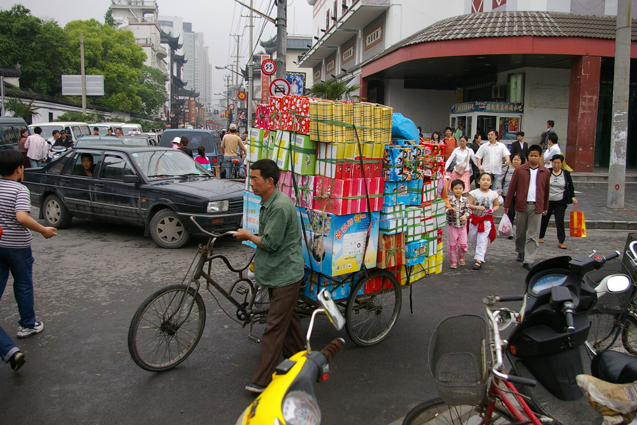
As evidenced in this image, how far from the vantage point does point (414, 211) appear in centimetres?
455

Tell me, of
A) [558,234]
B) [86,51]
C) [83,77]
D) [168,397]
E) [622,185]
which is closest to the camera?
[168,397]

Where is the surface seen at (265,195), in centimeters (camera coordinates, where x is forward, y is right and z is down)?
(373, -40, -12)

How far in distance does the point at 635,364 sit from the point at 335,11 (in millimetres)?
35480

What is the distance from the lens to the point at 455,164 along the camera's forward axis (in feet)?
37.0

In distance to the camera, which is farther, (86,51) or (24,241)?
(86,51)

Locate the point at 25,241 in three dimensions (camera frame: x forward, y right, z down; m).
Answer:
(4.33, -2.57, 0.26)

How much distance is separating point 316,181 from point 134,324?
1.80 m

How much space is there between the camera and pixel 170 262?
24.1 feet

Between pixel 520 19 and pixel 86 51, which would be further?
pixel 86 51

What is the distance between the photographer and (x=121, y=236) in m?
9.01

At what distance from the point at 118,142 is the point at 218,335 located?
12.0 meters

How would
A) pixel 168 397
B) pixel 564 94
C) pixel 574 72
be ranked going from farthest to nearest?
1. pixel 564 94
2. pixel 574 72
3. pixel 168 397

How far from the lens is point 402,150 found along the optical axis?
4328mm

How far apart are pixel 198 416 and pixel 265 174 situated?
5.79 ft

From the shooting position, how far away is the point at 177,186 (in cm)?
828

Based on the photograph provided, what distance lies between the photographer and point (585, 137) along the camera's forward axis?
17.2 m

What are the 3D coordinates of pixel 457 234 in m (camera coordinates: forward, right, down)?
(7.09, 1.99, 0.32)

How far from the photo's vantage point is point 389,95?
1074 inches

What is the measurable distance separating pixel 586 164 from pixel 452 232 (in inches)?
504

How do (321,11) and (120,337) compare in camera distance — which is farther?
(321,11)

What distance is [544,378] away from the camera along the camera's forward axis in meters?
2.68

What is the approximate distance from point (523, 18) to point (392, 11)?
774 cm
